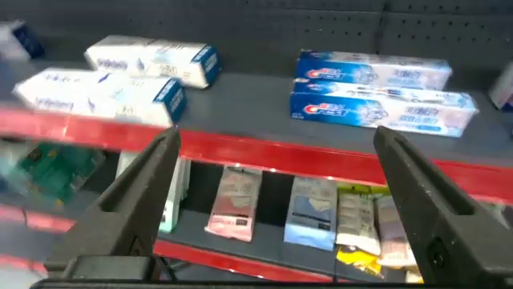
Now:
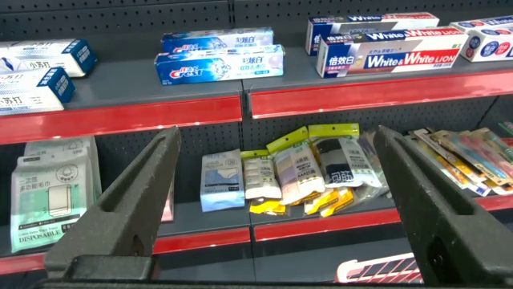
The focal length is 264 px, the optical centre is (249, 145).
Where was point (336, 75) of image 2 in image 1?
out of view
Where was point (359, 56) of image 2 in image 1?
out of view
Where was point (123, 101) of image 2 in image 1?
[245, 132]
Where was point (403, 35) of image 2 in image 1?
out of view
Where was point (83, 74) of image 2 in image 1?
[206, 85]
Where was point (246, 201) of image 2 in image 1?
[335, 244]
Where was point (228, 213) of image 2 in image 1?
[312, 252]
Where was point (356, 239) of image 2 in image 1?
out of view
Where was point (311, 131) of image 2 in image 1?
hidden
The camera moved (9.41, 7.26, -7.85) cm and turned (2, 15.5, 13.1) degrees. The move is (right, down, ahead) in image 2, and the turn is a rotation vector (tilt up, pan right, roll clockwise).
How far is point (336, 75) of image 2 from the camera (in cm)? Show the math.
In image 1: out of view, so can't triangulate
Depth by eye ~ 42.1 cm
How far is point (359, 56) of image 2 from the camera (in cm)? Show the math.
In image 1: out of view, so can't triangulate
Depth by eye ~ 40.3 cm
